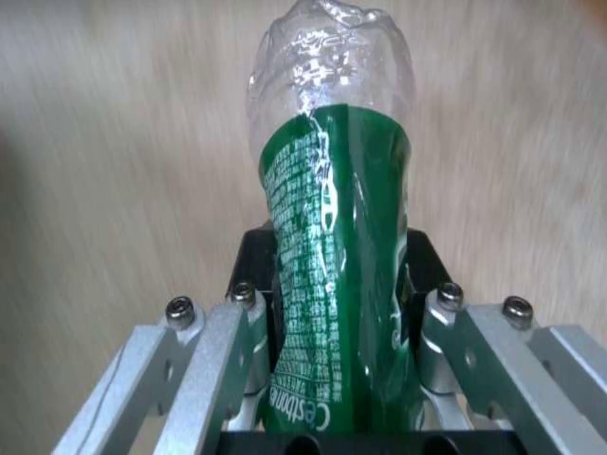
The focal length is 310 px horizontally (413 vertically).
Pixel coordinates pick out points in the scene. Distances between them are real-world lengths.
Q: The spot at pixel (93, 133) to the spot at pixel (583, 277), how far?
A: 18.1in
Q: What's the distance from my viewpoint to the spot at pixel (583, 277)?
A: 11.1in
Q: In this picture, how far from the camera is the spot at pixel (215, 133)?
A: 11.3in
